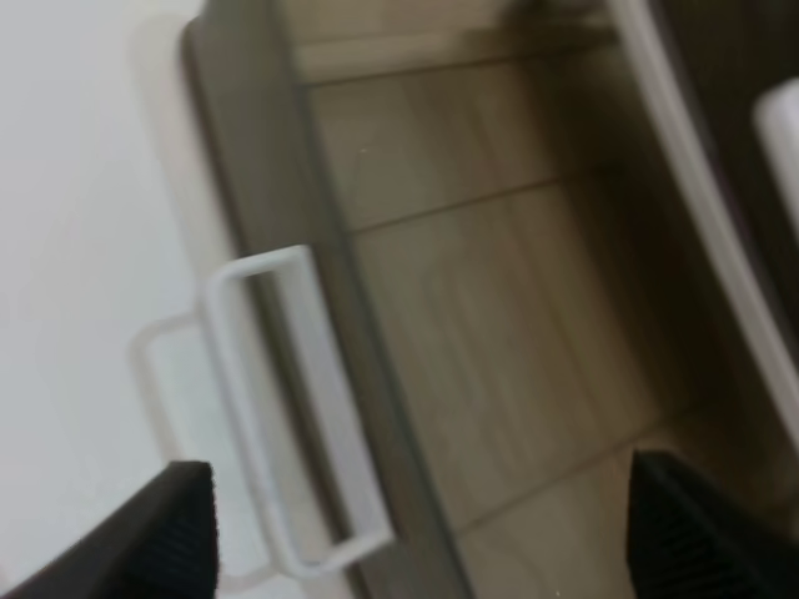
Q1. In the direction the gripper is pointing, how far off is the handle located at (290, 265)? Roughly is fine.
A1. Roughly 13 centimeters ahead of the tips.

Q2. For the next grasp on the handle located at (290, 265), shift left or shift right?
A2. From what I can see, left.

